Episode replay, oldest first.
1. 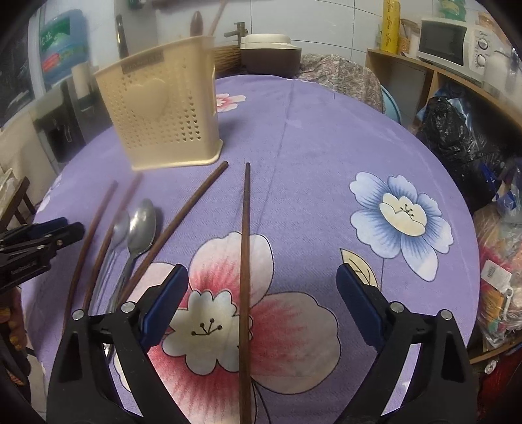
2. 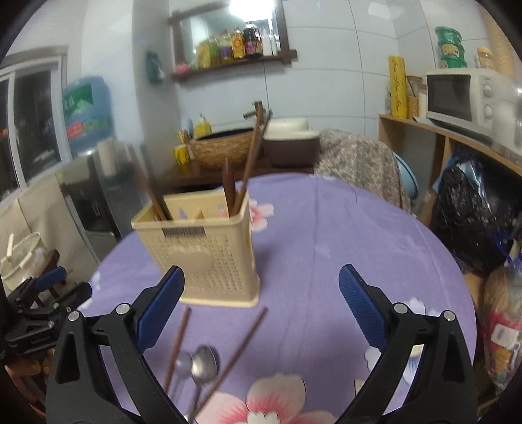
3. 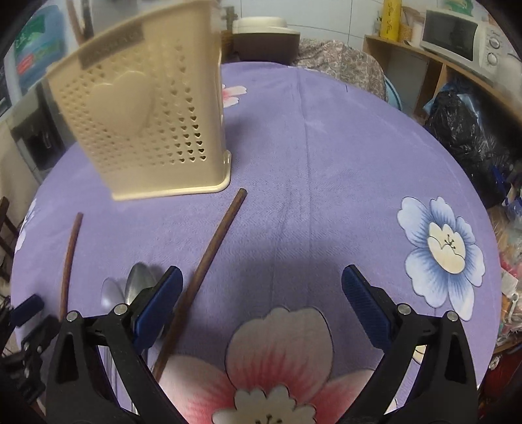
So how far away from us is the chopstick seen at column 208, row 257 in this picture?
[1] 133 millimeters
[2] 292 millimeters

[1]

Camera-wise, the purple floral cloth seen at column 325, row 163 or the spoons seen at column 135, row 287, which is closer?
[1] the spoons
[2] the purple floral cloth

[1]

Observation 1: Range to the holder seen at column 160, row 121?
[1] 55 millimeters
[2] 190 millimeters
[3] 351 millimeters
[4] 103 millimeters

[2]

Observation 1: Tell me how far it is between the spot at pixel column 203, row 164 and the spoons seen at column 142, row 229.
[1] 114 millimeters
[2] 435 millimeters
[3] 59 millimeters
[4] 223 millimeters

[1]

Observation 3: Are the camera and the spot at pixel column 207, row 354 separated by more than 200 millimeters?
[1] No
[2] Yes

[1]

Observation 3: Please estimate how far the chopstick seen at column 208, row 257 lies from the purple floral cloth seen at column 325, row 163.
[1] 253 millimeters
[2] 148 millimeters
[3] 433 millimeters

[2]

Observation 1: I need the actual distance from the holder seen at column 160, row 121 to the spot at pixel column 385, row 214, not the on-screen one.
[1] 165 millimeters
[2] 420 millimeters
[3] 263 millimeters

[3]

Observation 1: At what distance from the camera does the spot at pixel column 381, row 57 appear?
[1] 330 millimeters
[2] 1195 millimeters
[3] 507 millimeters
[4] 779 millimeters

[4]

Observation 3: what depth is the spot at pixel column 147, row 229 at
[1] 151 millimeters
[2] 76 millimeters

[1]

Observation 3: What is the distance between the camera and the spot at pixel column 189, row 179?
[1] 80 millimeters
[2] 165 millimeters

[2]

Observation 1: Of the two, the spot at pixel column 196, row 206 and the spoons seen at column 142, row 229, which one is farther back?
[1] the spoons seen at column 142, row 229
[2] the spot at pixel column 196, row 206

[2]

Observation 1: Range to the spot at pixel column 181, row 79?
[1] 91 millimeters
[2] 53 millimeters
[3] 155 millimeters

[3]

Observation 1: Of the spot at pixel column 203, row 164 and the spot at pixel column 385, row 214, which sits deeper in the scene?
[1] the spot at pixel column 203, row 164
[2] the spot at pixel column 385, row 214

[1]

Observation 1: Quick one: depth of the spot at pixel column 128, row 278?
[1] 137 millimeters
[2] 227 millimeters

[1]

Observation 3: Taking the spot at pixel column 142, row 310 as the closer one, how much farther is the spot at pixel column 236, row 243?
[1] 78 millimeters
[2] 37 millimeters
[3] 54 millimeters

[1]

